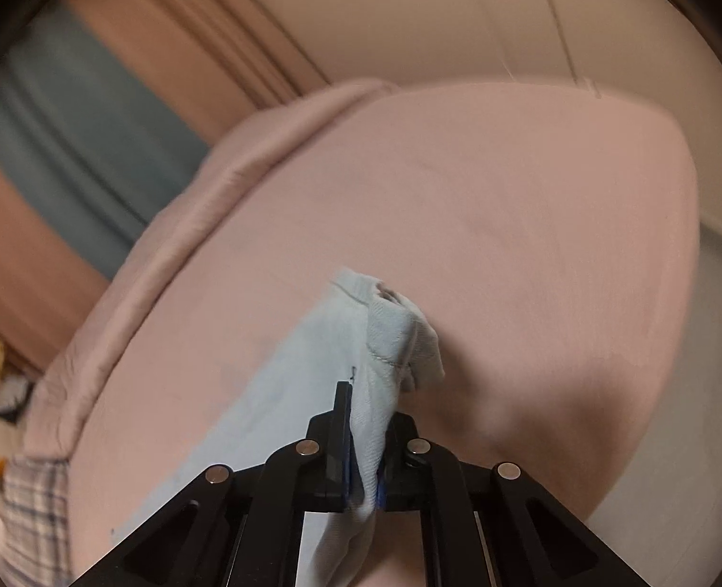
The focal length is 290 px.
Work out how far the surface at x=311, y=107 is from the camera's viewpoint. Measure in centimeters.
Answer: about 56.9 centimeters
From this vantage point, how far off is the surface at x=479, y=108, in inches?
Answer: about 11.2 inches
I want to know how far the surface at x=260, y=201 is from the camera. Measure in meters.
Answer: about 0.490 meters
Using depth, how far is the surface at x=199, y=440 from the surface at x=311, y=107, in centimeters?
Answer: about 66.0 centimeters
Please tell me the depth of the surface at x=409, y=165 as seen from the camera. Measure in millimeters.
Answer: about 276 millimeters
